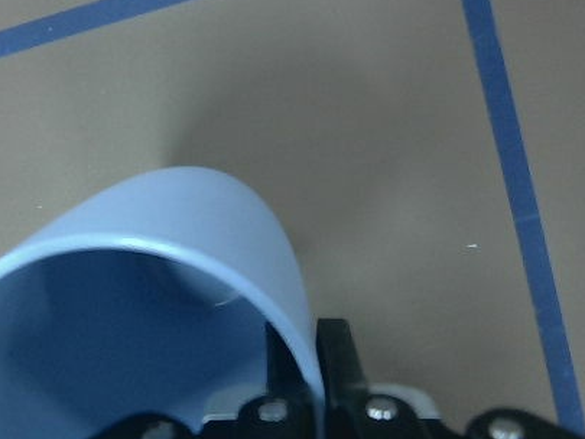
(1) Looking at this photo, what's the depth of the surface at [530, 52]?
Solution: 24.8 cm
(2) does the surface at [159, 64] sit further than 15 cm away from the lens
True or false?
Solution: true
(3) How distant is the surface at [470, 306] from the surface at [545, 373]?
Solution: 4.0 cm
(4) Taking depth into account, what's the distance between the surface at [535, 341] and the surface at [530, 52]?
Solution: 11.0 cm
